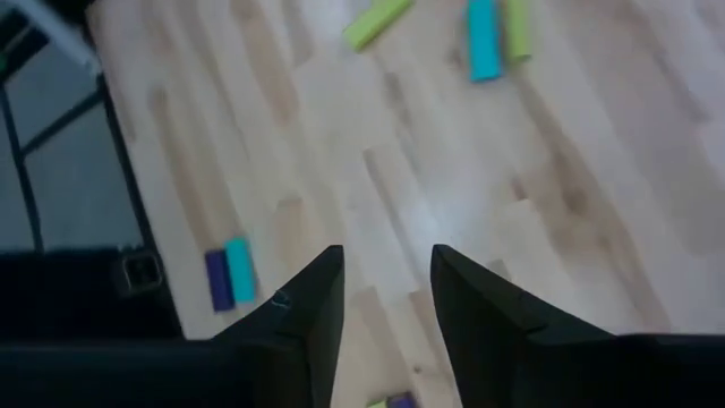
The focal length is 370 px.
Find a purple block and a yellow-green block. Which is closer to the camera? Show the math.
Purple block: at (215, 256), depth ≈ 44.9 cm
Yellow-green block: at (517, 26), depth ≈ 33.3 cm
Comparison: 33.3 < 44.9
Answer: yellow-green block
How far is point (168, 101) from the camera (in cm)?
50.1
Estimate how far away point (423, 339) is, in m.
0.373
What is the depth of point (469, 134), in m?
0.361
